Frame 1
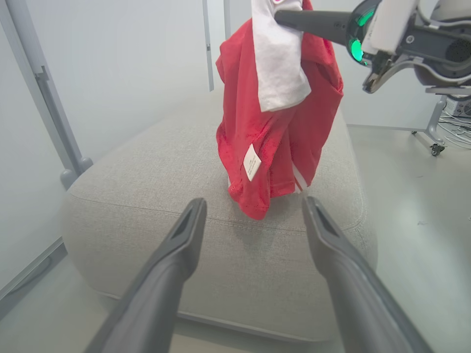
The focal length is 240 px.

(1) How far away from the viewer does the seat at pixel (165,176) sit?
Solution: 42.0 centimetres
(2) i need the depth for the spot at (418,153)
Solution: 119.9 centimetres
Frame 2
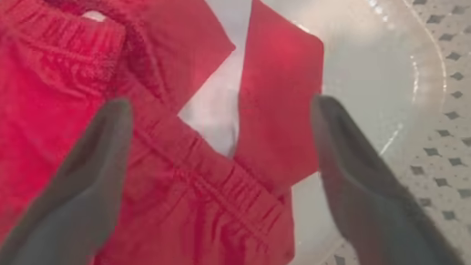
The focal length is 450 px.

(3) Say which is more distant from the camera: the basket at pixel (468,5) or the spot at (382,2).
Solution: the spot at (382,2)
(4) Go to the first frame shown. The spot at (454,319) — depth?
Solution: 48.2 centimetres
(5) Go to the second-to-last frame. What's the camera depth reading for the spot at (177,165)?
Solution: 44.0 centimetres
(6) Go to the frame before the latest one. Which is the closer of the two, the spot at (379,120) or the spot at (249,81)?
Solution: the spot at (249,81)
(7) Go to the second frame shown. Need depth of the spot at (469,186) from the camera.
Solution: 18.0 centimetres
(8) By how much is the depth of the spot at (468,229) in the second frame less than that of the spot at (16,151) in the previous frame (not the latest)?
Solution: 42.4 centimetres
